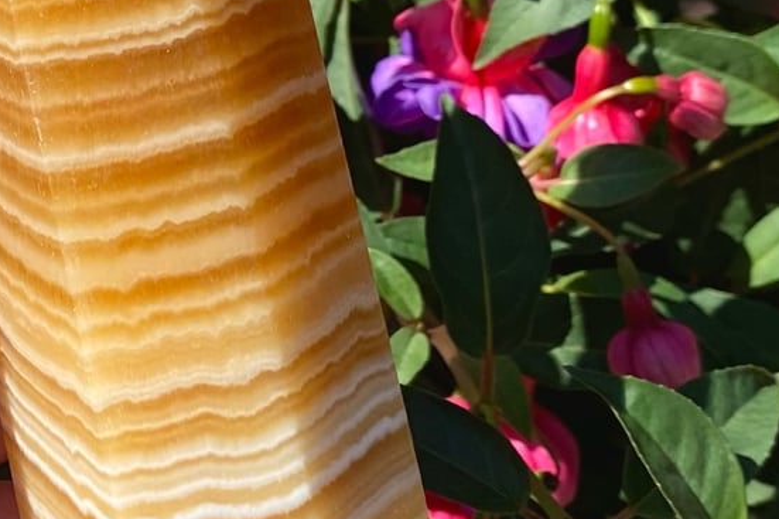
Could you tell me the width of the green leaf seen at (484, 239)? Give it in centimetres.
2.2 centimetres
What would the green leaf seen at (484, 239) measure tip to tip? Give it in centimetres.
4.4 centimetres
